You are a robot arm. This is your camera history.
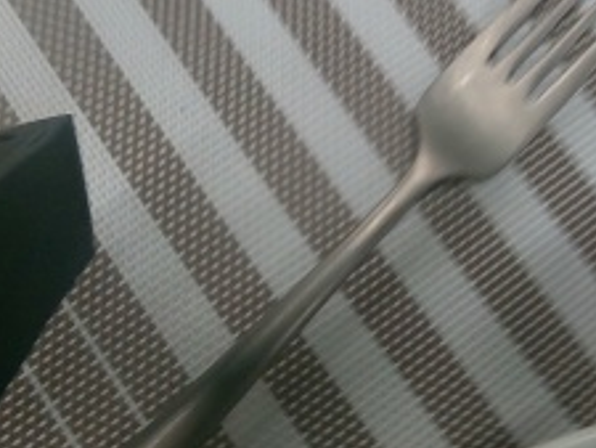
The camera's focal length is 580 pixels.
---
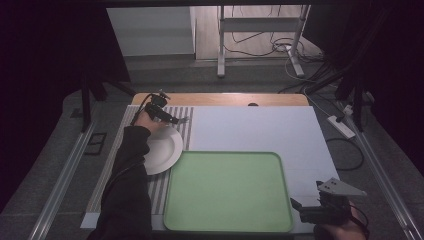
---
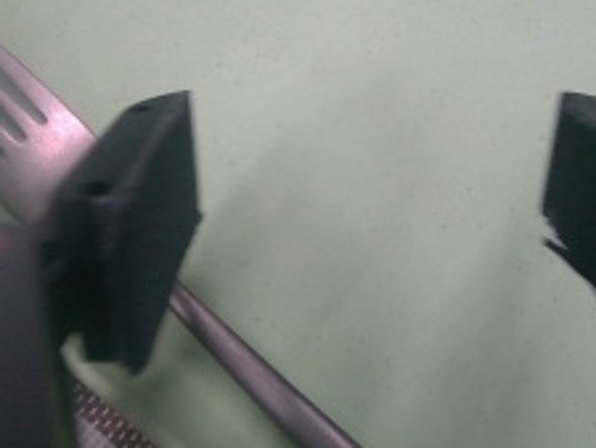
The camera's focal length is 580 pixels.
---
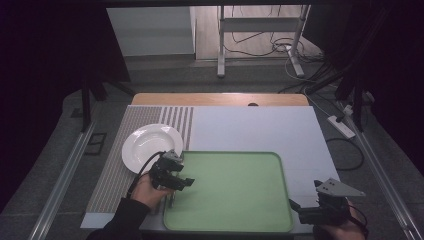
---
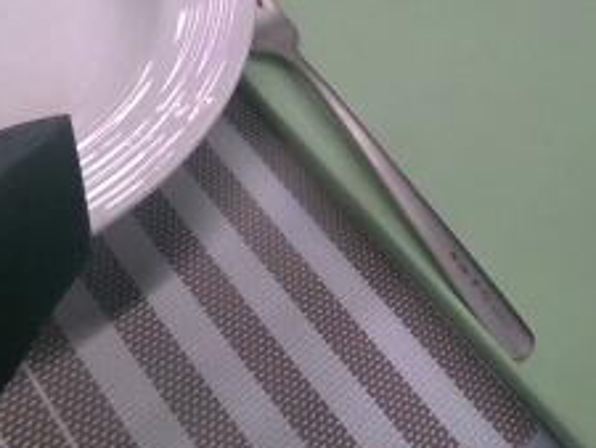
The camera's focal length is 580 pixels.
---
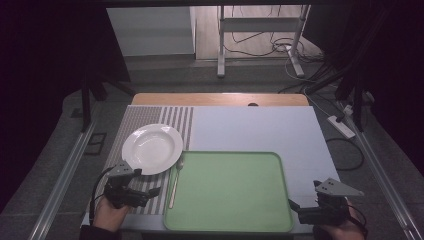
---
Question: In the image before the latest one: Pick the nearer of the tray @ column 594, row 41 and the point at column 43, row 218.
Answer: Going with the point at column 43, row 218.

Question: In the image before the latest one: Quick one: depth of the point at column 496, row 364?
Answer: 0.170m, roughly.

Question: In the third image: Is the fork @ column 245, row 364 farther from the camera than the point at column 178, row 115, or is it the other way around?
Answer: The fork @ column 245, row 364 sits farther back.

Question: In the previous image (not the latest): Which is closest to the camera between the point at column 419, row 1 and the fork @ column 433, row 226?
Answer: Looks like the fork @ column 433, row 226.

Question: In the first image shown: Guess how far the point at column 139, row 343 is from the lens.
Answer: Close to 0.119m.

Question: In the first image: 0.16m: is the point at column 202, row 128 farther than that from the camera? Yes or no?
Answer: No

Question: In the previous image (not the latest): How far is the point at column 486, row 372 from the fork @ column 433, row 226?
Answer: Around 0.049m, point to point.

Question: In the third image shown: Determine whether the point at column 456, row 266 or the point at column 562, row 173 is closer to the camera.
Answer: The point at column 562, row 173 is nearer.

